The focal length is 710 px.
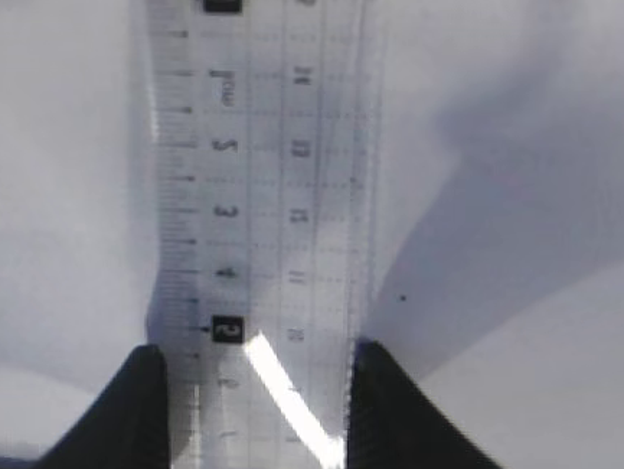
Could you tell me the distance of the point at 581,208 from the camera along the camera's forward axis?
0.105 metres

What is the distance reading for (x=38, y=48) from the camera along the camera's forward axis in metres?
0.093

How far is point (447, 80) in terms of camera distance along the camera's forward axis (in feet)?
0.312

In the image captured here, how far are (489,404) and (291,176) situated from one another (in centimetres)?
5.6

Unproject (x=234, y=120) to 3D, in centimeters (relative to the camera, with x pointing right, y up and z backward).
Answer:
(-1.1, 1.6, -9.8)

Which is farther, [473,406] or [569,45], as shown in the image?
[473,406]

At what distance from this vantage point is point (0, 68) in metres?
0.095

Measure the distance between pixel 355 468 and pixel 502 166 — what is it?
0.050 m

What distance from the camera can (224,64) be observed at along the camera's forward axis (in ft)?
0.307

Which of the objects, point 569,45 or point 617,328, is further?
point 617,328

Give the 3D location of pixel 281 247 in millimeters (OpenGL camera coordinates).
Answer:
(-5, -2, -107)

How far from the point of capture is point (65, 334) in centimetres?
12.0

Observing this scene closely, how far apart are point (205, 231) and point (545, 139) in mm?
50

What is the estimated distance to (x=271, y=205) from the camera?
4.08 inches

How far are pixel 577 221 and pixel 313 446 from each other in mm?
57

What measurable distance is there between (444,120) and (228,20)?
1.27 inches

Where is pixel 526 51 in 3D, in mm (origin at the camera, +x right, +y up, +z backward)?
(27, 24, -93)

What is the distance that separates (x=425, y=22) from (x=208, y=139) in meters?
0.033

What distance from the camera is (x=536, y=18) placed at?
91 millimetres

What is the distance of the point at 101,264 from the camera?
112 millimetres

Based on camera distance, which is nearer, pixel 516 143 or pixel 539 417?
pixel 516 143
